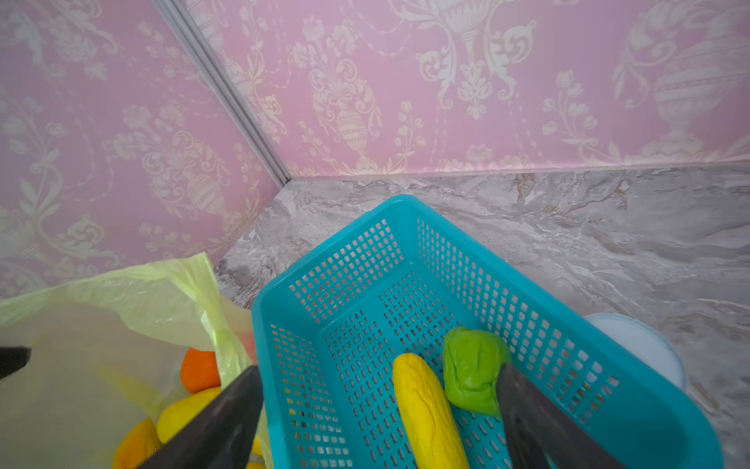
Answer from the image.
If this image were shown on a transparent display and viewed from its back, is the long yellow fruit at (420, 394) to the right or left of the orange fruit at (199, 373)? left
After mirroring the image left-to-right, is the orange fruit at (199, 373) on the left or right side? right
If this photo were printed on thin paper and viewed from the printed side, on which side would the yellow oval fruit at (181, 412) be: left or right? left
